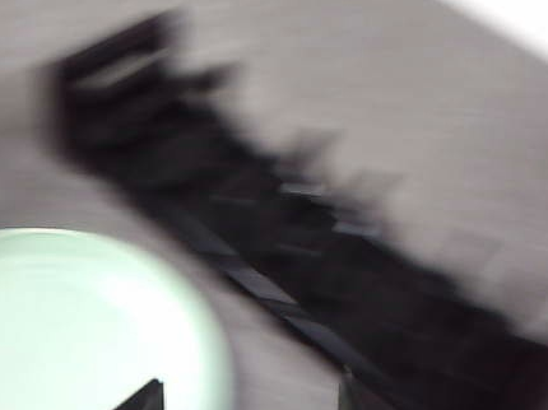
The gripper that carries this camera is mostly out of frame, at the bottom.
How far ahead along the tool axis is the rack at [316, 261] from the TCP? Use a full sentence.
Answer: Looking down the gripper's axis, the fingertips are behind the rack at [316, 261] by 27.9 centimeters.
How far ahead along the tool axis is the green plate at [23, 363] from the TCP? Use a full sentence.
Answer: Looking down the gripper's axis, the fingertips are behind the green plate at [23, 363] by 19.6 centimeters.
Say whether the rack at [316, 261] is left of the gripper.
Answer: No
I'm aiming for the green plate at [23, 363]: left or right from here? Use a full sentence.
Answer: To line up with the green plate at [23, 363], the gripper must shift left.
